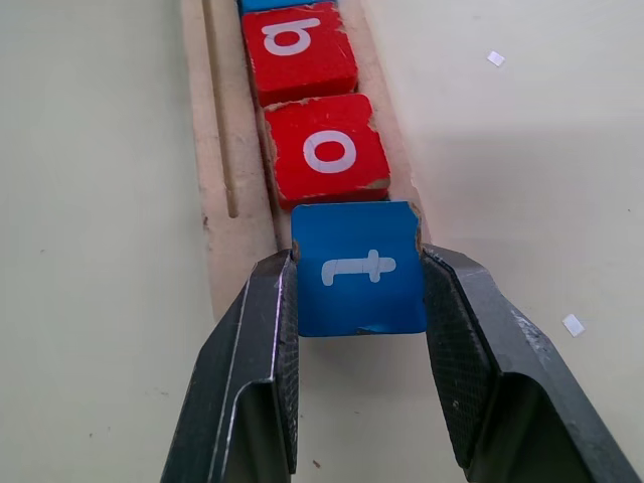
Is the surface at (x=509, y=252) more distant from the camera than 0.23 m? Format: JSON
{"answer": false}

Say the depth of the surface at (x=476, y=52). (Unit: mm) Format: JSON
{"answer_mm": 143}

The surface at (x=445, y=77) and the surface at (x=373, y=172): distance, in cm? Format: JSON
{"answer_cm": 5.6}

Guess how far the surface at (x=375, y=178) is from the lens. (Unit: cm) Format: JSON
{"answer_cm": 10.9}

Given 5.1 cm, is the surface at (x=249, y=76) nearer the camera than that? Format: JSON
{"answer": false}

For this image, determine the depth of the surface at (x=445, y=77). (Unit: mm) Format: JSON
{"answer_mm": 138}

